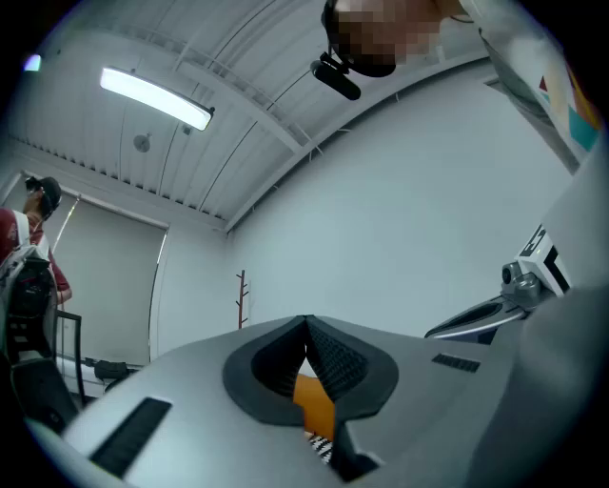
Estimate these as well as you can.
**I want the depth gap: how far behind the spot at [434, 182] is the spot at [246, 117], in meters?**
0.46 meters

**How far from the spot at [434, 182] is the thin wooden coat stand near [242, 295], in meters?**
1.93 meters

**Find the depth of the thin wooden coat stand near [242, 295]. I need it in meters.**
1.44 meters

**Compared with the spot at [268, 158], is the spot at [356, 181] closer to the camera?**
yes

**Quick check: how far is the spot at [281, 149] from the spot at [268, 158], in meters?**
0.20 meters

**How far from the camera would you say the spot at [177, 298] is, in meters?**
1.46 meters

